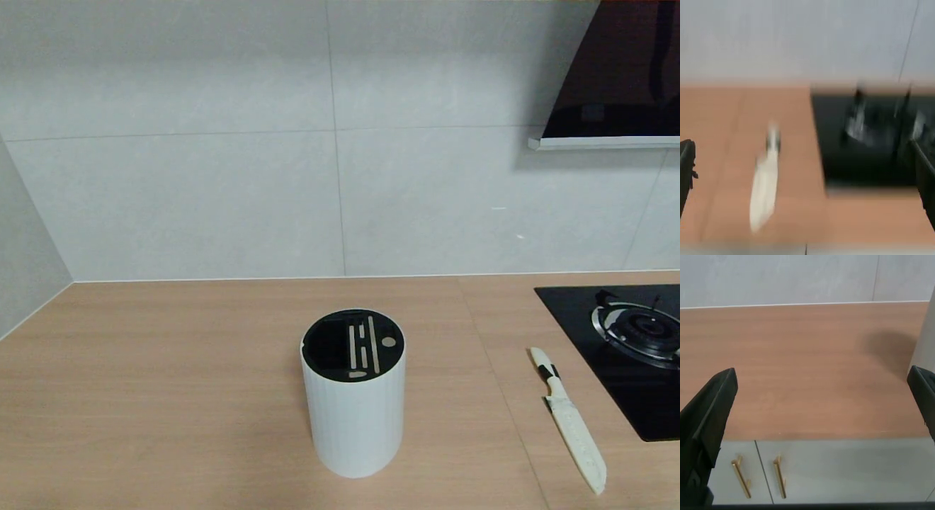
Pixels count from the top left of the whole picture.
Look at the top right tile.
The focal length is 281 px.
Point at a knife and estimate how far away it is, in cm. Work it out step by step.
Location: (763, 179)
Edges: (754, 176), (777, 180)
Size in the image = √((777 - 754)² + (180 - 176)²) = 23 px
Actual size ≈ 3.9 cm
Distance from the camera = focal length × actual size / size in the image = 281 × 3.9 / 23 = 47.6 cm
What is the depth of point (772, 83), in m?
0.80
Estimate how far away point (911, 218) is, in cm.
42.6
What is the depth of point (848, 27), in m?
0.78
